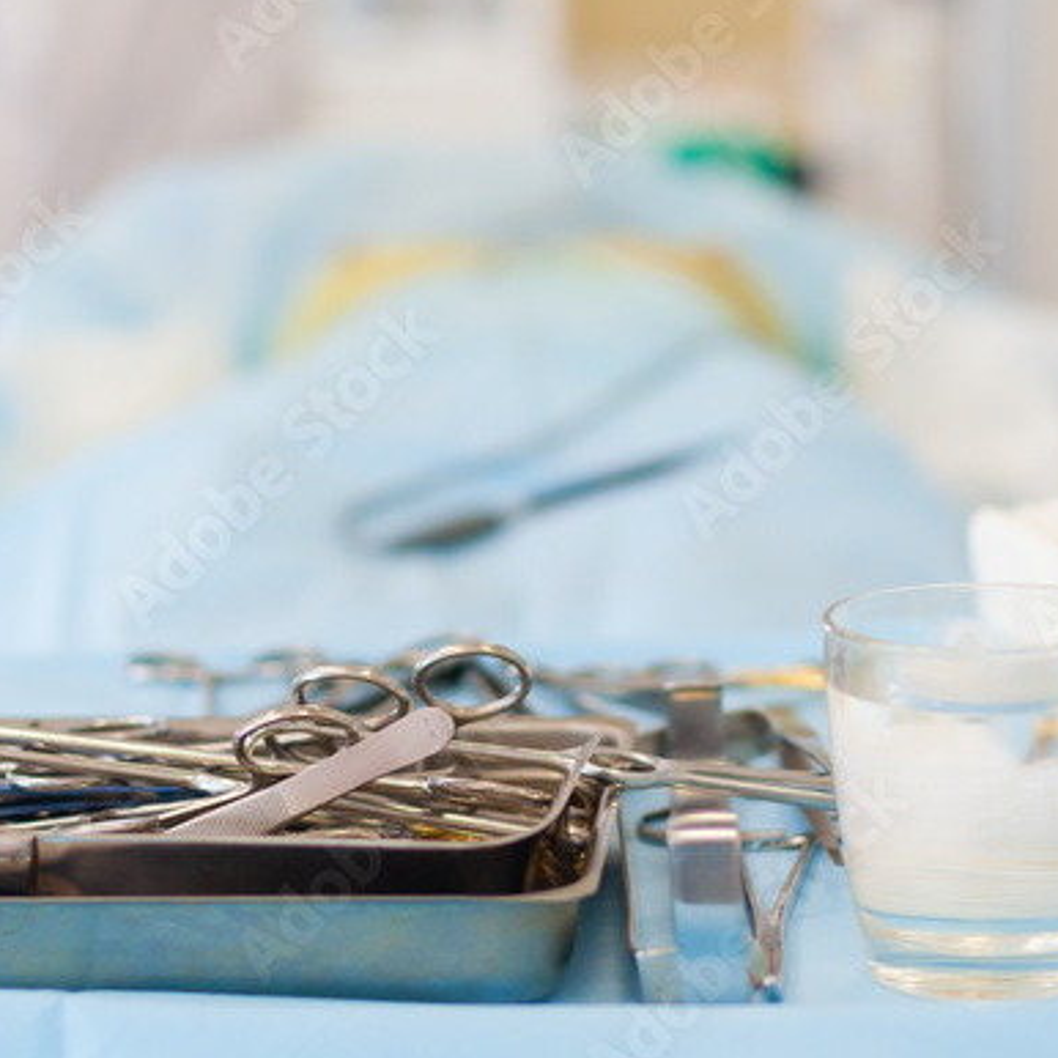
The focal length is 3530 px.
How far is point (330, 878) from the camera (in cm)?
81.7
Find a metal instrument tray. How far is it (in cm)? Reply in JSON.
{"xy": [89, 936], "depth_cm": 82.2}
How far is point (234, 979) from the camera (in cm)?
82.4
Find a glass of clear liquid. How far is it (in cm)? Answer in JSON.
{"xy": [985, 782], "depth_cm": 81.2}
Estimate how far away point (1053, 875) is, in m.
0.81
